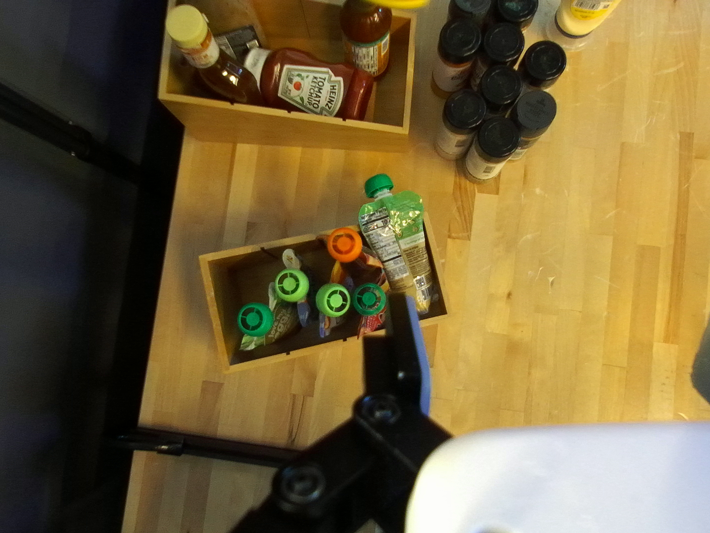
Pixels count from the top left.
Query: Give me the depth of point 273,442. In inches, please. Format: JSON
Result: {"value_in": 24.9}
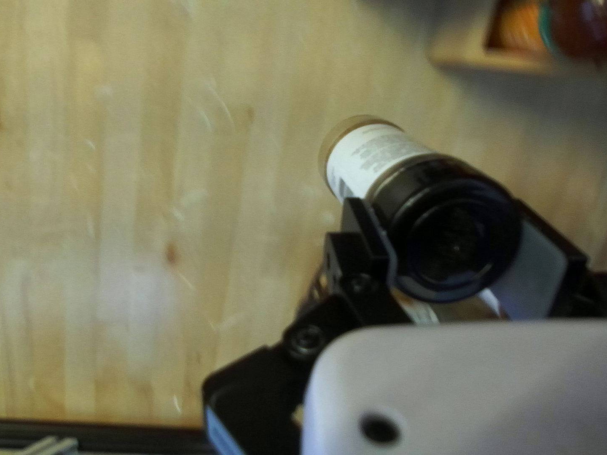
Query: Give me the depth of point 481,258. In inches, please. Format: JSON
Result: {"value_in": 4.9}
